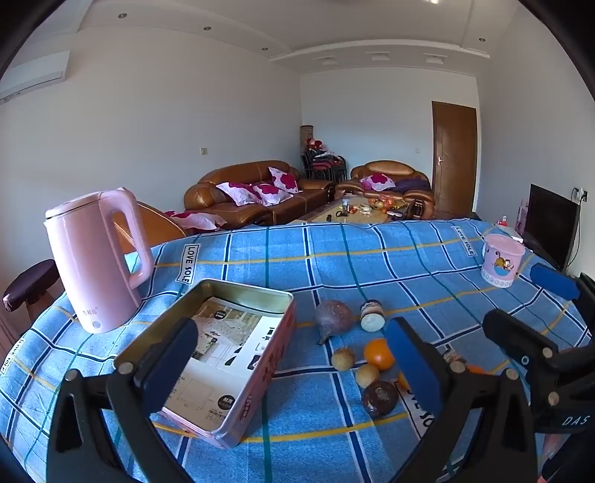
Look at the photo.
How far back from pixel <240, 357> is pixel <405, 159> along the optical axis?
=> Roughly 321.8 cm
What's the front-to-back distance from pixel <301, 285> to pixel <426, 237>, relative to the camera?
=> Roughly 6.3 cm
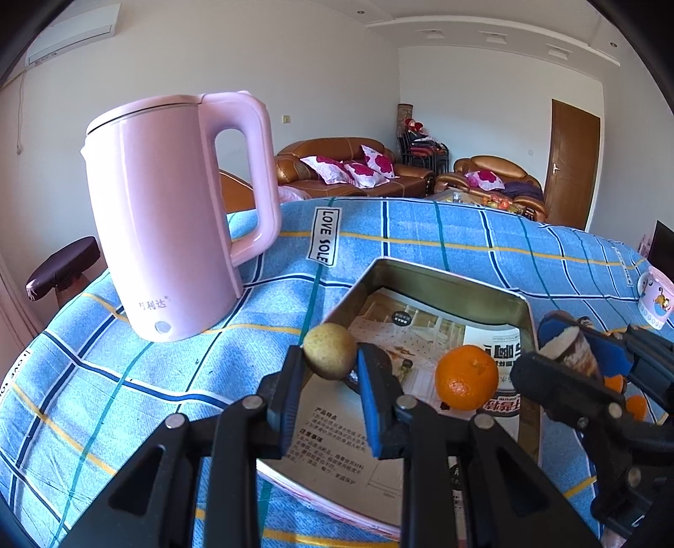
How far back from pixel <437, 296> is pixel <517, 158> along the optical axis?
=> Roughly 249.6 cm
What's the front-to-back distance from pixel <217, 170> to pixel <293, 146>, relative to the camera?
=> Roughly 206.8 cm
